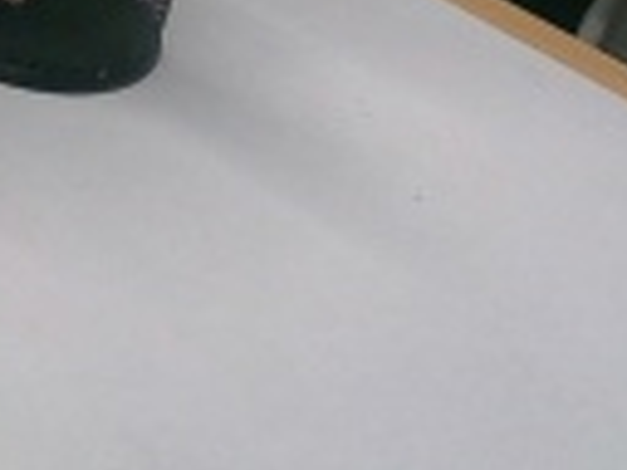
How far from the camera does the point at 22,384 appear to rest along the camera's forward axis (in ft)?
0.72

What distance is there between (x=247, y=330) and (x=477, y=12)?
0.30 meters

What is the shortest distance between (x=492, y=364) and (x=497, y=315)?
2.1 cm

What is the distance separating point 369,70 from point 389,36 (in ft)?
0.13

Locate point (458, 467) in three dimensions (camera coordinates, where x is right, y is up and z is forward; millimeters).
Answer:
(32, -51, 245)

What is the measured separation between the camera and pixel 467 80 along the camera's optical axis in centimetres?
41.1

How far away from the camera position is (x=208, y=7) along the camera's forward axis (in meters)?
0.39

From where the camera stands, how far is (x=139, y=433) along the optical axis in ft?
0.72

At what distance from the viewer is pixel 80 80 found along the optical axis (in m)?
0.31

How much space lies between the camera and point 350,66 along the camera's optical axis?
1.266 ft

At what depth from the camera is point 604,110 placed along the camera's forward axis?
0.43m

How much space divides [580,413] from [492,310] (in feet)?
0.12

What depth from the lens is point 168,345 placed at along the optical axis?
242mm

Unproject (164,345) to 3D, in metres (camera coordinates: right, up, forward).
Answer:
(-0.033, -0.024, 0.242)

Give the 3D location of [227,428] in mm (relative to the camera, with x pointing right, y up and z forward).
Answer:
(-18, -40, 229)

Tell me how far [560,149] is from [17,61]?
0.20 m

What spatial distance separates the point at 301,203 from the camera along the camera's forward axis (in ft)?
1.00
